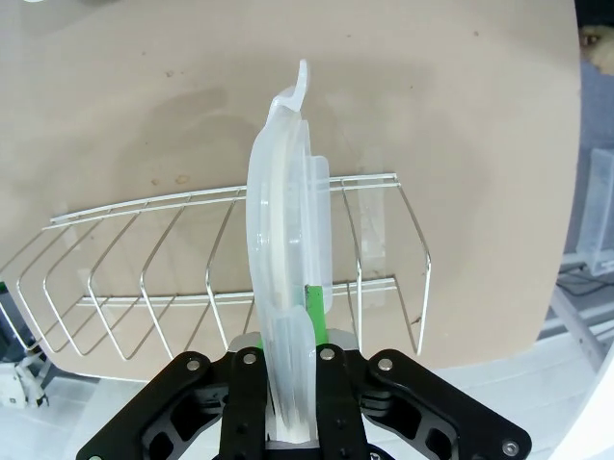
Tell me the distance from the camera to the table at pixel (144, 105).
Answer:
approx. 0.229 m
Checking: how far is point (603, 199) from the table at pixel (144, 105)?
Answer:
approx. 1.587 m
Is point (454, 310) less than 0.4 m away from where the picture was taken?
Answer:
yes
How much further from the lens than point (362, 168) is point (603, 146)?
Answer:
approx. 0.803 m
